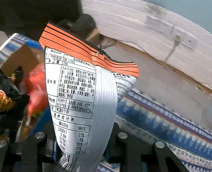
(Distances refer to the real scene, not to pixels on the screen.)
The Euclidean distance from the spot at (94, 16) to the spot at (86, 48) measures 90.8 cm.
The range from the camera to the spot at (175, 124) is 29.9 cm.
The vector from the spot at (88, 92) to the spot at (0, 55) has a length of 62.5 cm.
